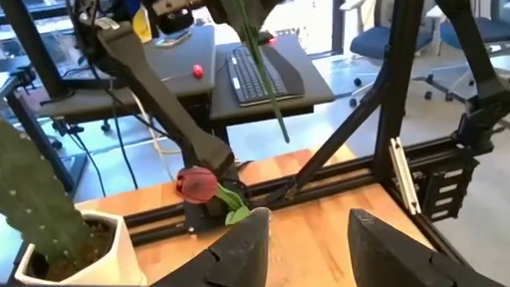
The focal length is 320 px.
- On which side should I place a label so it stays clear of the cactus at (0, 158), right or left?
- right
- Looking at a transparency of this image from the side where it reads correctly, is the cactus to the left or right?
- left
